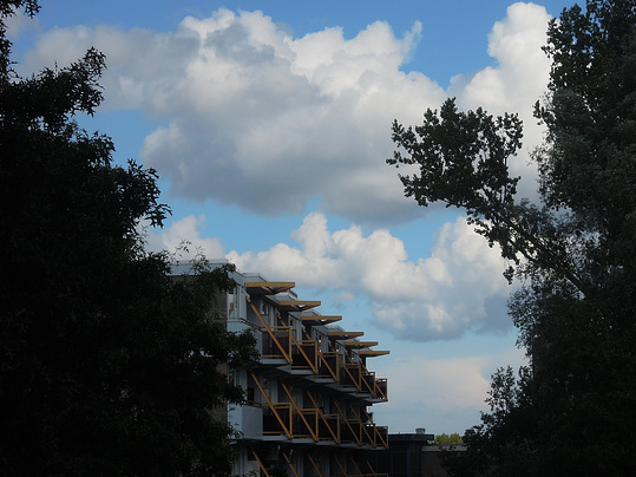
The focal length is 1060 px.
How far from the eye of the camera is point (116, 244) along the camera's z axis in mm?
22043

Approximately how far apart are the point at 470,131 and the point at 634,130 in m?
7.09

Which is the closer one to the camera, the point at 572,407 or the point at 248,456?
the point at 572,407

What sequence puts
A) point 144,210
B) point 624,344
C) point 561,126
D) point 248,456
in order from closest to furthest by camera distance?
point 144,210
point 624,344
point 561,126
point 248,456

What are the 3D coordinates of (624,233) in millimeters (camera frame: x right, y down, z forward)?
(9844, -171, 33871)

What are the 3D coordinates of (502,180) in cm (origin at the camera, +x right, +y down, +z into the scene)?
(700, -222, 4024)

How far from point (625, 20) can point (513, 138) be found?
6483 millimetres

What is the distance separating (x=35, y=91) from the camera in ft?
67.5

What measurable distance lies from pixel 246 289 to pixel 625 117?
1877 cm

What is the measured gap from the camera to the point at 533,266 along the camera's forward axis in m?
37.7

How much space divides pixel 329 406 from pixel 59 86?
47.7 meters

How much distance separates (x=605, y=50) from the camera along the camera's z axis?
4093 cm

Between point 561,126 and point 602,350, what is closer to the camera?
point 602,350

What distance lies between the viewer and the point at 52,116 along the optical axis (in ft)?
69.2

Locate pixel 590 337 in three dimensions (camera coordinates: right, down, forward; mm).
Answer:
(8666, 3132, 33546)

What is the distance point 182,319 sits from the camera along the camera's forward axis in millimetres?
24864

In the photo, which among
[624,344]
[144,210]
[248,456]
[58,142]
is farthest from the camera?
[248,456]

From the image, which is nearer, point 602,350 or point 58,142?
point 58,142

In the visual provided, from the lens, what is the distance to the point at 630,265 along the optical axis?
3395 centimetres

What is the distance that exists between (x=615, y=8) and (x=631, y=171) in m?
10.0

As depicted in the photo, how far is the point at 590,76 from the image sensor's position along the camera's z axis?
4130 centimetres

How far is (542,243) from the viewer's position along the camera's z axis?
38.4 m

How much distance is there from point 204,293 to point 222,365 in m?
18.2
